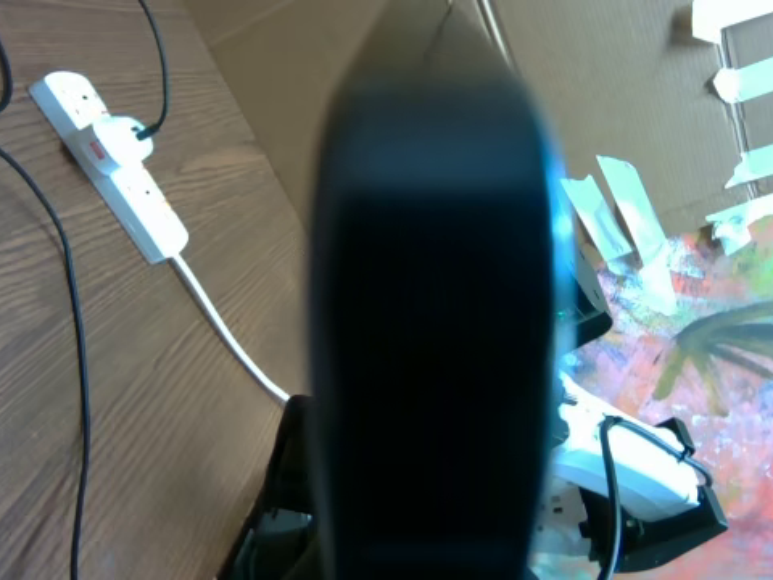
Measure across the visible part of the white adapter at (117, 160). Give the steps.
Actual size ≈ 6.9 cm
Opposite edges: (91, 179), (148, 140)
Size in the image = sqrt((148 - 91)^2 + (179 - 140)^2) = 69 px
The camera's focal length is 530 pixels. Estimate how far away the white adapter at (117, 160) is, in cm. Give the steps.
Distance = focal length * actual size / size in the image = 530 * 6.9 / 69 = 53.0 cm
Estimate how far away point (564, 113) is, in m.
0.859
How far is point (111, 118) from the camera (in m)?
0.521
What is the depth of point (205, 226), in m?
0.694
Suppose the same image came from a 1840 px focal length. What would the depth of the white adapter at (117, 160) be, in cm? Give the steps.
Distance = focal length * actual size / size in the image = 1840 * 6.9 / 69 = 184.0 cm
